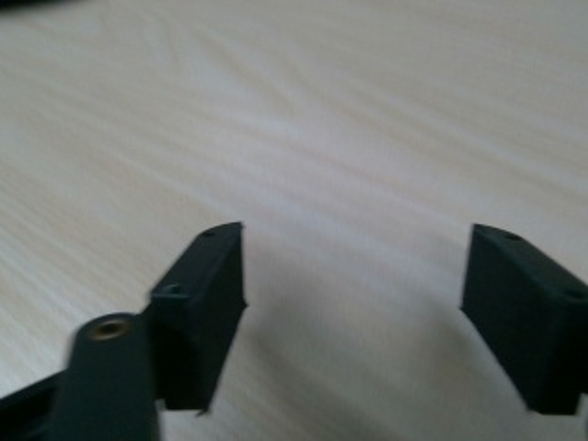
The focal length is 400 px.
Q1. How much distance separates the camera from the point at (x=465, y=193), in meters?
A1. 0.131 m.

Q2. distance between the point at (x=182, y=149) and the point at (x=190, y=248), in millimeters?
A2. 77 mm.

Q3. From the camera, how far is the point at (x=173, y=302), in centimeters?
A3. 6.5 cm.

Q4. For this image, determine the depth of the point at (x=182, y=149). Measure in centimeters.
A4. 14.9 cm.

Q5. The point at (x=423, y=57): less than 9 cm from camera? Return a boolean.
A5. False

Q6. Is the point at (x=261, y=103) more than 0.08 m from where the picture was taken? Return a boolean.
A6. True

